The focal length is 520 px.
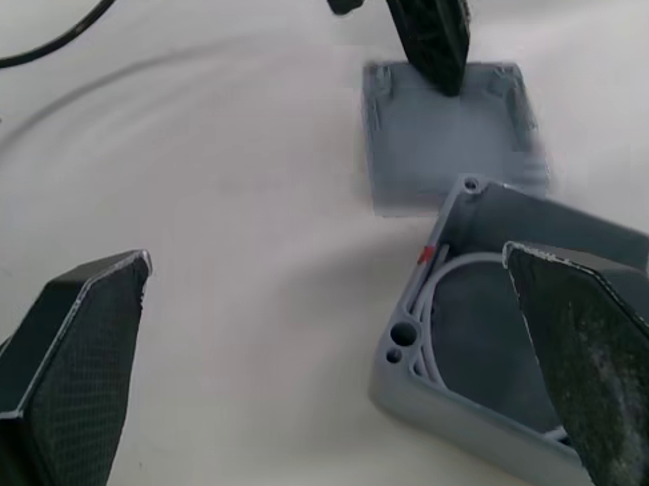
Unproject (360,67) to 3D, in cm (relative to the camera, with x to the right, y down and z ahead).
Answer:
(1.8, -8.8, 26.2)

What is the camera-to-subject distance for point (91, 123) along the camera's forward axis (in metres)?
0.25

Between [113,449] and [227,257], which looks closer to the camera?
[113,449]

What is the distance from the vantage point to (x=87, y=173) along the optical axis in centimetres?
23.7

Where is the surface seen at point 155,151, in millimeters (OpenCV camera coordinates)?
(-80, -43, 242)

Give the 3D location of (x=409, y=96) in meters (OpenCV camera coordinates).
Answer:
(0.039, -0.068, 0.246)

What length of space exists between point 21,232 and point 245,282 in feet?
0.35

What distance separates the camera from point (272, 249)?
0.21 meters

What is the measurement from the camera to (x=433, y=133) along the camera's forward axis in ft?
0.78

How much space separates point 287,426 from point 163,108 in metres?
0.17

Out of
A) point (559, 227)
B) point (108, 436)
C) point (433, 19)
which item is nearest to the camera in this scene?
point (108, 436)

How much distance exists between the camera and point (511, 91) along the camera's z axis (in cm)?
24.5

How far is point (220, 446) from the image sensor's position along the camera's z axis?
0.567 feet

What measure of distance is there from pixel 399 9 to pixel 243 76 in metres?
0.09

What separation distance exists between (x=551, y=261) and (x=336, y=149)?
156 millimetres

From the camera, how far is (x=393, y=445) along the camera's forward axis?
17.3 cm

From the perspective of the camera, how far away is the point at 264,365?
0.19 m

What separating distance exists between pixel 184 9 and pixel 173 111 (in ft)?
0.26

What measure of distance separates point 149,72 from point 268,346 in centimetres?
16.6

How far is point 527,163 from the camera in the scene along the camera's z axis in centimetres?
22.8

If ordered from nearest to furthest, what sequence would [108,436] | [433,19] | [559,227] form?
[108,436] → [559,227] → [433,19]

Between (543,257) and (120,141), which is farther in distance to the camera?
(120,141)

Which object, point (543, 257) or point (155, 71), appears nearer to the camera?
point (543, 257)
